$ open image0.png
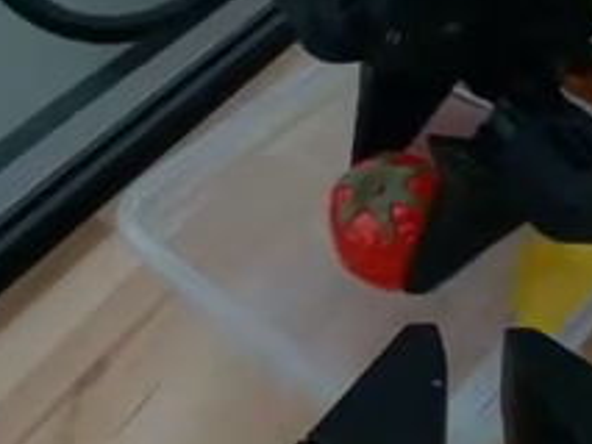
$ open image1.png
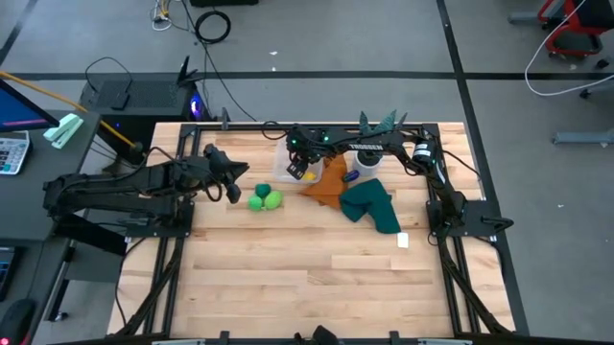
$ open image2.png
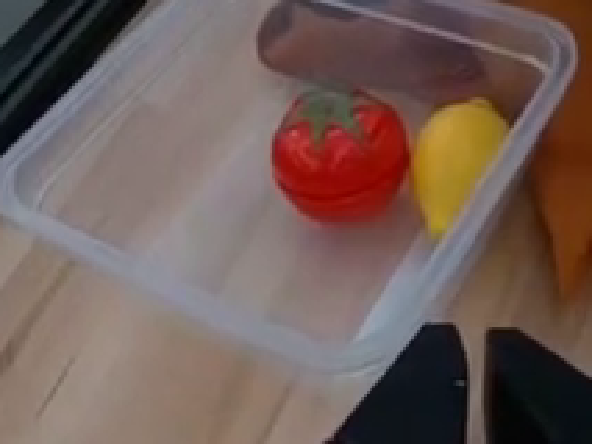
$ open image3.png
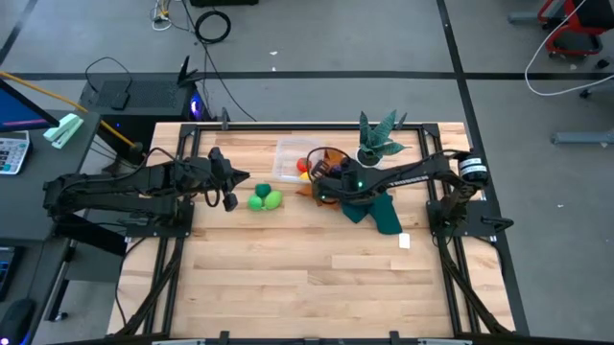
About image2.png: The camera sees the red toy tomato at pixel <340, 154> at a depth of 338 millimeters.
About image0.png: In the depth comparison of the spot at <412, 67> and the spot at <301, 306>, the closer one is the spot at <412, 67>.
